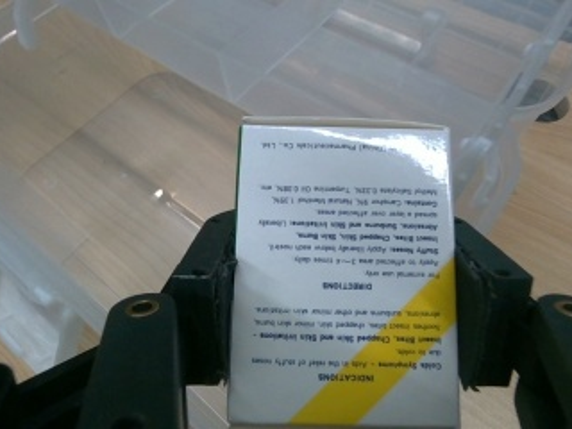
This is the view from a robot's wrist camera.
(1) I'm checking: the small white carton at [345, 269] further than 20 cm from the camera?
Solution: no
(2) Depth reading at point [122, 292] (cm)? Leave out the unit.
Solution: 26.4
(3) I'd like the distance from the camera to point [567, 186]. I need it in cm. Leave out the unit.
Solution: 27.7
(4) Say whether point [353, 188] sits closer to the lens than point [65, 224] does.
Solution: yes
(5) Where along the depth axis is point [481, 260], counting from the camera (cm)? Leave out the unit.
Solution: 7.6
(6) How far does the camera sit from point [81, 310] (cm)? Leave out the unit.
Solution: 15.9
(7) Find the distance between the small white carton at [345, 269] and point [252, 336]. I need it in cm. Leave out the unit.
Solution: 2.4
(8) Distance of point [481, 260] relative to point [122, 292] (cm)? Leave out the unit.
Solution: 24.4
